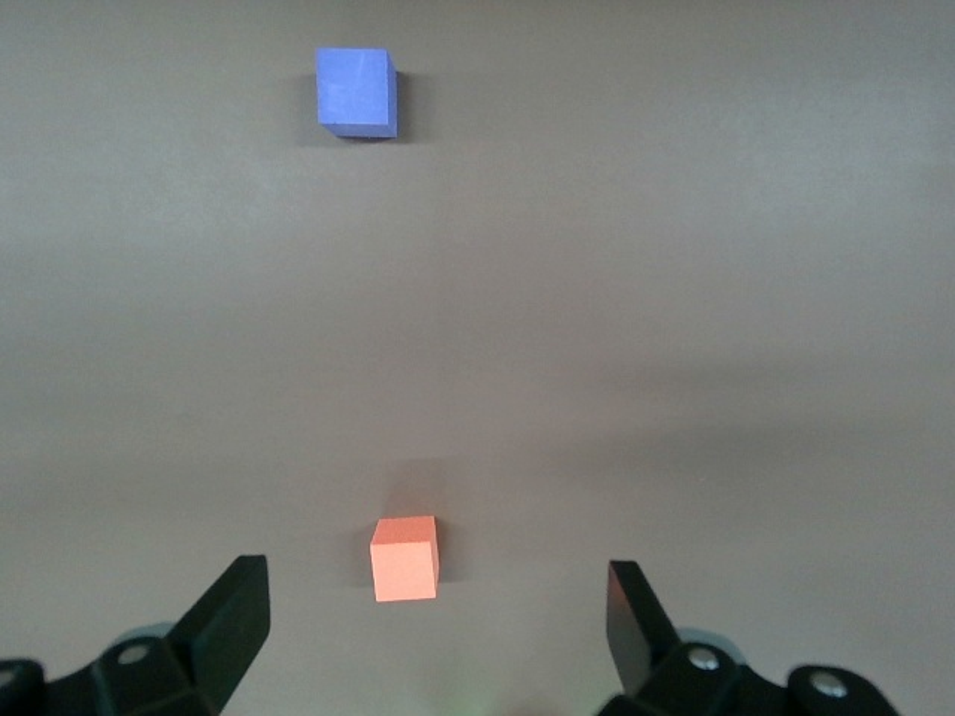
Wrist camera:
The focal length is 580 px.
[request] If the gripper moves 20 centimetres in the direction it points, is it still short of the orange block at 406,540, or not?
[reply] yes
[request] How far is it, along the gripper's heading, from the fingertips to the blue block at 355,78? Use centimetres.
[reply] 35.0 centimetres
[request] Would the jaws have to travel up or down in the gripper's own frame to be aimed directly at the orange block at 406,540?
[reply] down
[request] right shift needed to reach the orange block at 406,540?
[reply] no
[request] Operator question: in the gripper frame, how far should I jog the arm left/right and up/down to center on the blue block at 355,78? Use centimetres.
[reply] 9.1 centimetres to the left, 25.8 centimetres up
